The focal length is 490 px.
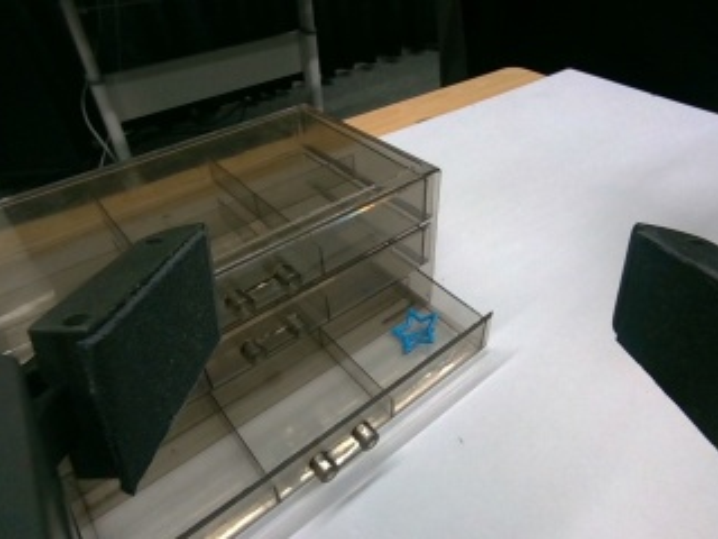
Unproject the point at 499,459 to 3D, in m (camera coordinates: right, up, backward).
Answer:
(0.073, -0.099, -0.249)

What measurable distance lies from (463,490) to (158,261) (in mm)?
210

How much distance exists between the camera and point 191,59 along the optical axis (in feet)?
5.612

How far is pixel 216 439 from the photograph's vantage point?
262 mm

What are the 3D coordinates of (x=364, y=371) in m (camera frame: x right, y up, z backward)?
(0.004, -0.060, -0.289)

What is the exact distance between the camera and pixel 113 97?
1.620m

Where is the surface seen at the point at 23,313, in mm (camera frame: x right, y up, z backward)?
(-174, -23, -261)

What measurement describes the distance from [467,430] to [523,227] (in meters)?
0.200

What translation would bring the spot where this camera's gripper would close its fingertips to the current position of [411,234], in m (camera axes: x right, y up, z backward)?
(0.021, 0.016, -0.178)

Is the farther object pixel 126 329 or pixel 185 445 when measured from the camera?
pixel 185 445

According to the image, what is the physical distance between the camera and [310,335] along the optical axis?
274mm

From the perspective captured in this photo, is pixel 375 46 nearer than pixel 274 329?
No

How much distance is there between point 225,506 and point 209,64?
5.828 feet

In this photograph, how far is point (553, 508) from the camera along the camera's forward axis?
0.228 m

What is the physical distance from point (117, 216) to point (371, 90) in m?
2.463

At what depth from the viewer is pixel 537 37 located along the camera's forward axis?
1098 millimetres

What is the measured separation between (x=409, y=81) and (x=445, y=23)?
1.381 m

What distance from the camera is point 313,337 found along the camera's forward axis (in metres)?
0.276

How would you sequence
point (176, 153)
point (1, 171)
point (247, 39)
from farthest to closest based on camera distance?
point (247, 39) > point (1, 171) > point (176, 153)

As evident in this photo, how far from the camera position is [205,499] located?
240 millimetres

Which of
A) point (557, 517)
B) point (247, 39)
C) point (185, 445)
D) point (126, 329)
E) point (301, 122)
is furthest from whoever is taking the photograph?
point (247, 39)

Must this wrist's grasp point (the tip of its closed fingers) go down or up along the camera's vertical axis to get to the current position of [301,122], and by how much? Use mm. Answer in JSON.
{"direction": "up", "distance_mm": 99}

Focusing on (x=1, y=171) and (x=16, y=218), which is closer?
(x=16, y=218)

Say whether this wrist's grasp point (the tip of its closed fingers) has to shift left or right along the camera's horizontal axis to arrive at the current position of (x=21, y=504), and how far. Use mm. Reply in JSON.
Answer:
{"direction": "left", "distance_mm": 41}

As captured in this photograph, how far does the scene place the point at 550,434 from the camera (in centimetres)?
25.8

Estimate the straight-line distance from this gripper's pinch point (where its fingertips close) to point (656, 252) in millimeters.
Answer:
49

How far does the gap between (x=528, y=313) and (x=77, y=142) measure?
5.785 ft
